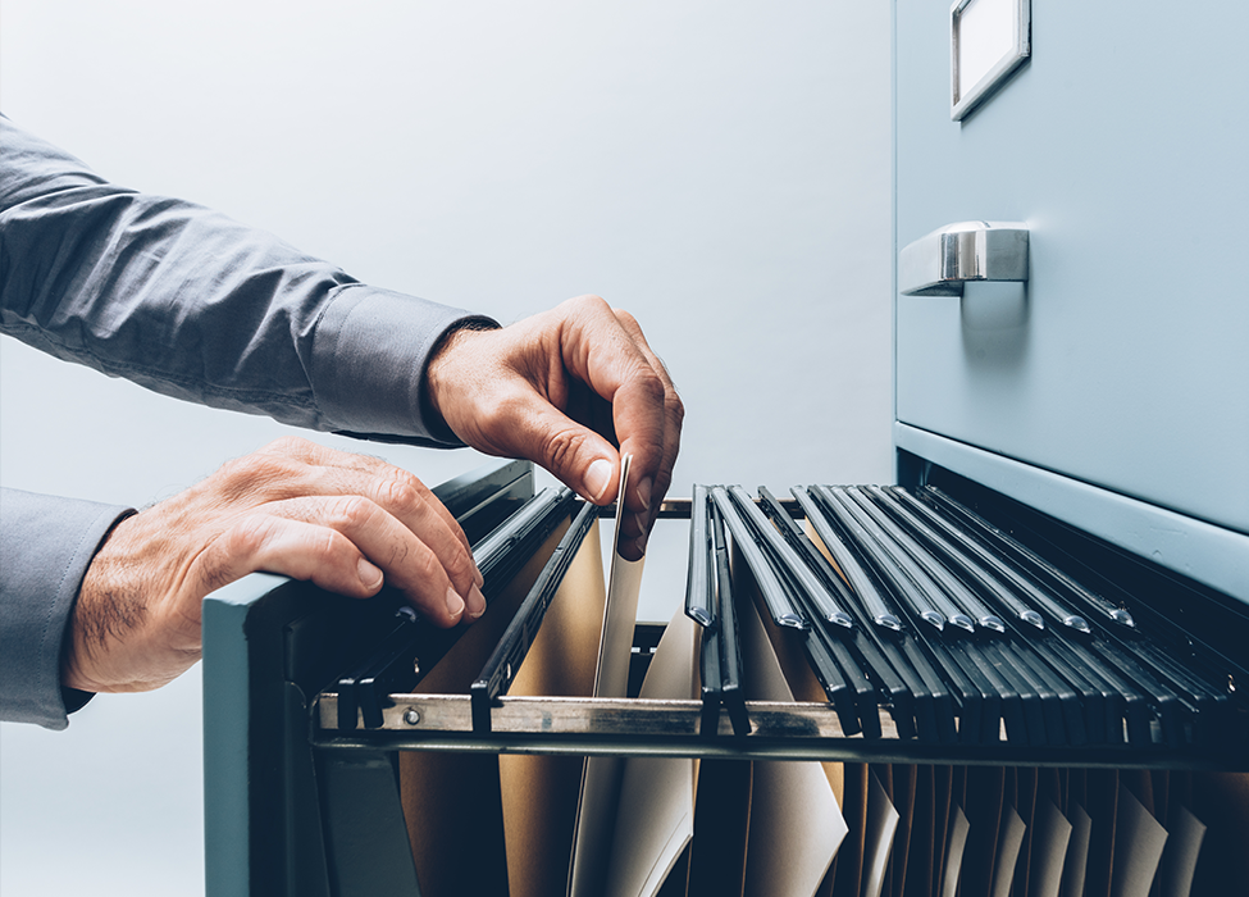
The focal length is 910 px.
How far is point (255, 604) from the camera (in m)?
0.281
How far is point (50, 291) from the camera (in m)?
0.649
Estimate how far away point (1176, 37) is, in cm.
30.7
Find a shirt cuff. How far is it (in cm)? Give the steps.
Location: (382, 364)
Endpoints: (382, 290), (383, 440)
Span in pixels = √((383 - 382)² + (440 - 290)²) = 150 px
Physical span ≈ 9.5 cm
Distance = focal length × physical span / span in pixels = 910 × 9.5 / 150 = 57.6 cm
